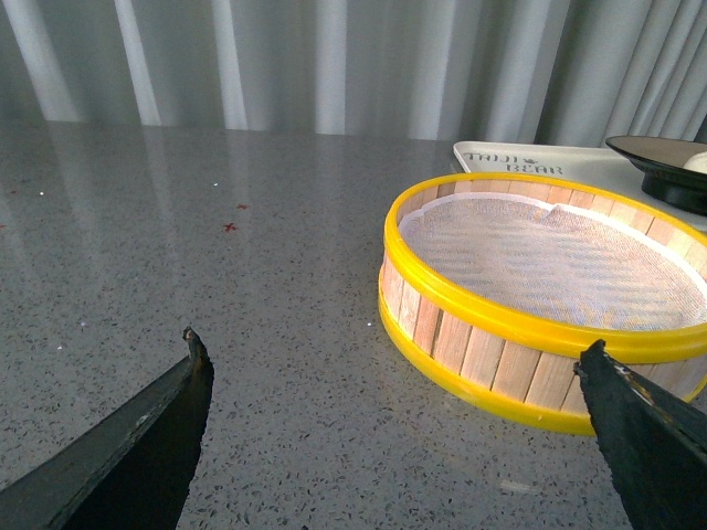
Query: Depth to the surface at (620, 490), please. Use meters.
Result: I'd say 0.087 m.
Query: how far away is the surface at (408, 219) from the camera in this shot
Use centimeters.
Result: 33.5 cm or so.
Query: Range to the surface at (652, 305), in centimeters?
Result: 28.9 cm, roughly.
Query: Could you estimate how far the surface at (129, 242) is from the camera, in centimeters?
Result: I'd say 38.6 cm.
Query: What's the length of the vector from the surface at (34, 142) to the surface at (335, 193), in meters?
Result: approx 0.463 m
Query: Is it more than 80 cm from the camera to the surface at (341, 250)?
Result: no
